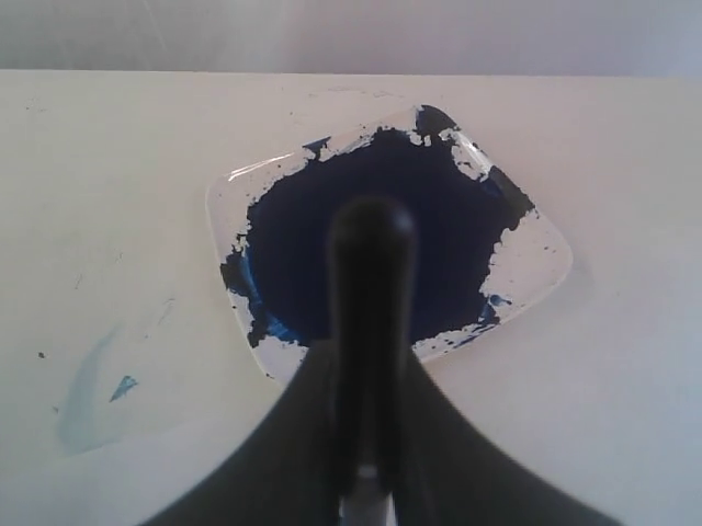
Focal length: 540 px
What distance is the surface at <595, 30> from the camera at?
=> Maybe 603 millimetres.
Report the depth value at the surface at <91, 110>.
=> Close to 631 millimetres.
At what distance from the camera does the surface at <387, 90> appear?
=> Roughly 598 millimetres.
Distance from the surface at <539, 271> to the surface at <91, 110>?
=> approx 527 millimetres
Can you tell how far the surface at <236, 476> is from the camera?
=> Somewhere near 68 millimetres.
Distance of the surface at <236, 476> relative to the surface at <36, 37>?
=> approx 910 millimetres
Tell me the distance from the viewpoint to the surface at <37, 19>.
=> It's 769 millimetres away.
